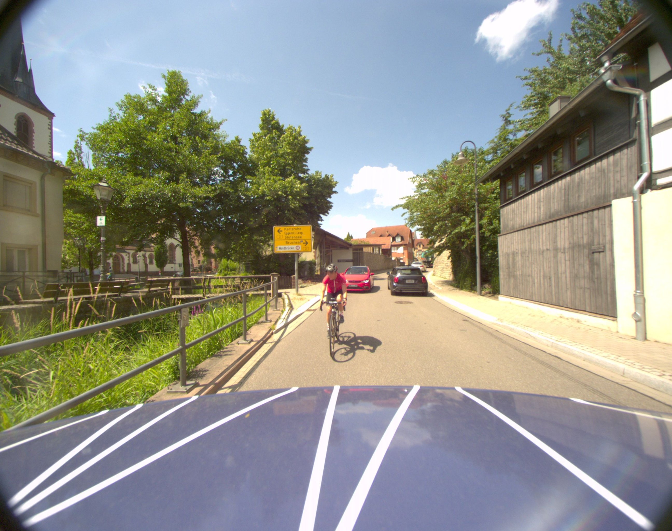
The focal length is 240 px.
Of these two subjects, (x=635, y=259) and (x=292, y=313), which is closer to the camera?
(x=635, y=259)

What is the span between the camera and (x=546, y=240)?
6353 millimetres

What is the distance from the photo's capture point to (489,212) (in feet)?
38.8

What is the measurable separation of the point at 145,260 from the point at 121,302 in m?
63.9

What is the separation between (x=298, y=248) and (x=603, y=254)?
9420 millimetres

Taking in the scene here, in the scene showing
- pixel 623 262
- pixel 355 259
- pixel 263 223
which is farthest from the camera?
pixel 355 259

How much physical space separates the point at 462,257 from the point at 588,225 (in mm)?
9725

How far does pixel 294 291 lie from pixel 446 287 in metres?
9.77

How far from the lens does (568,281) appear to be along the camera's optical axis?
221 inches

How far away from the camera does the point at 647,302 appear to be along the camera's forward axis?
159 inches

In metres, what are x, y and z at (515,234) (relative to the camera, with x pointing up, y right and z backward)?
(1.14, 5.99, -7.93)

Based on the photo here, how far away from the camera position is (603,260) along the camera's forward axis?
477cm

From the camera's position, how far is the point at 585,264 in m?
5.16

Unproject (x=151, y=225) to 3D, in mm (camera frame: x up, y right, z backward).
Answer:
(2432, -10569, -13389)

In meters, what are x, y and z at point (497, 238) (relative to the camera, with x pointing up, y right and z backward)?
(1.37, 7.28, -10.74)

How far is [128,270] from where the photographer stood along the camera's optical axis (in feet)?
172

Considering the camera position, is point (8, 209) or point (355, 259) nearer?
point (8, 209)

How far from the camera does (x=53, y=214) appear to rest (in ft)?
38.1

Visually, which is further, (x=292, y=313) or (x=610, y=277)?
(x=292, y=313)

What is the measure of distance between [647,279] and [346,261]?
23329mm

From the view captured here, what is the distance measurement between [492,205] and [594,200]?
19.4ft

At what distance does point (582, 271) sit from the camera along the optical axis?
5203mm

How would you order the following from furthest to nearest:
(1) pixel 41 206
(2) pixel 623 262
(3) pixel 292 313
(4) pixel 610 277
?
1. (1) pixel 41 206
2. (3) pixel 292 313
3. (4) pixel 610 277
4. (2) pixel 623 262
